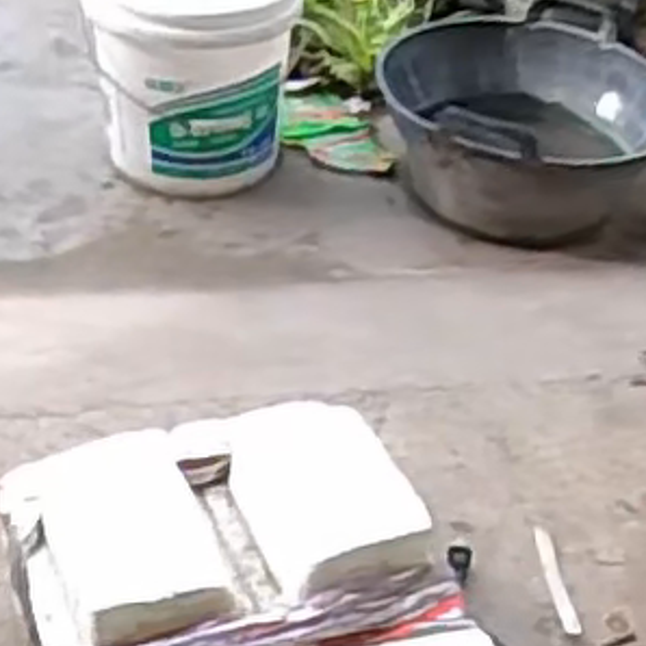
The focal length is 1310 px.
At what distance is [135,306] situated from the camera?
1.314m

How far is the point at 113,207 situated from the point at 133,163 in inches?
2.39

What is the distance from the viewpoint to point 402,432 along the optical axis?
3.812 ft

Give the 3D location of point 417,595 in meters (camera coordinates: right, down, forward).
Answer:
(0.059, 0.171, 0.817)

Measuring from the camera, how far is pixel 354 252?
4.861ft

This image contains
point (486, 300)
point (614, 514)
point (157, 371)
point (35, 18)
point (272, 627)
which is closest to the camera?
point (272, 627)

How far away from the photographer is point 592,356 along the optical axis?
49.78 inches

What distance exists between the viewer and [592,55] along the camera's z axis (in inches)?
64.49

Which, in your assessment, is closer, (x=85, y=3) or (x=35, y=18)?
(x=85, y=3)

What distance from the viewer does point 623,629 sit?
0.997 m

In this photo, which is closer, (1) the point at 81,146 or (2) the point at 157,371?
(2) the point at 157,371

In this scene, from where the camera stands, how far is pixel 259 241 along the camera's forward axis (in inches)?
58.75

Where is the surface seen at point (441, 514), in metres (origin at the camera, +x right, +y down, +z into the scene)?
(0.099, 0.161, 1.087)

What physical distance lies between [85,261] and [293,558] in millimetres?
678

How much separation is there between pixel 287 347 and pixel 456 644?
1.653ft

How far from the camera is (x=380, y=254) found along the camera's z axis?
1489mm

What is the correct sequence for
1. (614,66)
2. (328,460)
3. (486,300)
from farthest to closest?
1. (614,66)
2. (486,300)
3. (328,460)

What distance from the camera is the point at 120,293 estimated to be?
1336mm

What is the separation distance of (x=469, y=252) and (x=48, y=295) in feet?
1.571

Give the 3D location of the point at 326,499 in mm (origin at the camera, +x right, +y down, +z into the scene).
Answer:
(2, 117, 863)

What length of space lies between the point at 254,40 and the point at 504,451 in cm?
57.1

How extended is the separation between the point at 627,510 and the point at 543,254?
0.486 meters

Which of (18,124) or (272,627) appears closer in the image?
(272,627)
